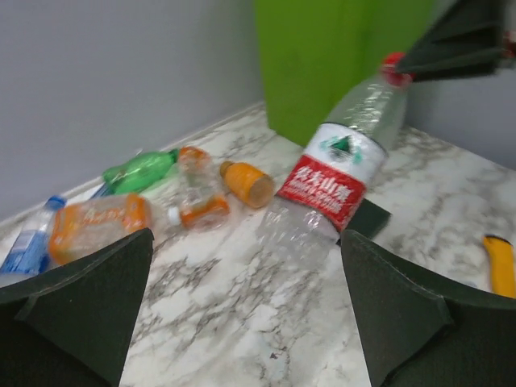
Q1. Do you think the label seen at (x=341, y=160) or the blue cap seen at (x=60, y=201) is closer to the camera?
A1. label

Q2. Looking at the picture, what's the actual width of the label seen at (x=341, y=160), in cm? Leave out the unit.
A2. 6.3

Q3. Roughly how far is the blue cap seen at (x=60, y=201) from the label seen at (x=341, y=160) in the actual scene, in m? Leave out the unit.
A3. 0.531

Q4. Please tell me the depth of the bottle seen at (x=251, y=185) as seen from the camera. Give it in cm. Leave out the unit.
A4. 54.3

